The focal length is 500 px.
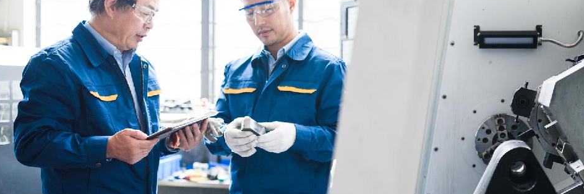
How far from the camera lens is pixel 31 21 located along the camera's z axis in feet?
18.0

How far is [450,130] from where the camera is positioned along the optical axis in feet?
7.02

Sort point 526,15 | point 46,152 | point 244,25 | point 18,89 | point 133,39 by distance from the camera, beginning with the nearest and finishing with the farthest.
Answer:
point 46,152 < point 133,39 < point 526,15 < point 18,89 < point 244,25

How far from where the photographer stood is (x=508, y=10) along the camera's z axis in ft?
6.77

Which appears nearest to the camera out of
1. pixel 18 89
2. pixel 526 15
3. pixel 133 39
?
pixel 133 39

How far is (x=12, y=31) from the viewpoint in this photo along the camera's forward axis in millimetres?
5242

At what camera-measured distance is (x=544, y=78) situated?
206 cm

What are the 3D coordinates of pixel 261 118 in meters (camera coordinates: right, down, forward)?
(-0.11, 0.08, 1.81)

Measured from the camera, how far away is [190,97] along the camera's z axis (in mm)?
5175

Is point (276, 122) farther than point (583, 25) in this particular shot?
No

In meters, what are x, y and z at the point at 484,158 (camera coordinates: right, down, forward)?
(0.80, 0.25, 2.06)

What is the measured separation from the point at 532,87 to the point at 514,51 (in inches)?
6.8

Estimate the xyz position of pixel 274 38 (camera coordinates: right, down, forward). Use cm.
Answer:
(-7, -22, 187)

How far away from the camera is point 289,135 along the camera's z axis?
64.6 inches

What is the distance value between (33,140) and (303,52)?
0.92 m

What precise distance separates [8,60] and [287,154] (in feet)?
5.09

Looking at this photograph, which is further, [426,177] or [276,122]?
[426,177]

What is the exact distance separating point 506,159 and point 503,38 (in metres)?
1.29

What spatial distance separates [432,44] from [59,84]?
1336mm

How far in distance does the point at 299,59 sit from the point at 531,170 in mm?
979

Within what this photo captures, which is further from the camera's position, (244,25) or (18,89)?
(244,25)

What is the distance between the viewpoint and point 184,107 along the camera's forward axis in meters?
4.66

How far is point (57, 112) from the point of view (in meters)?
1.51
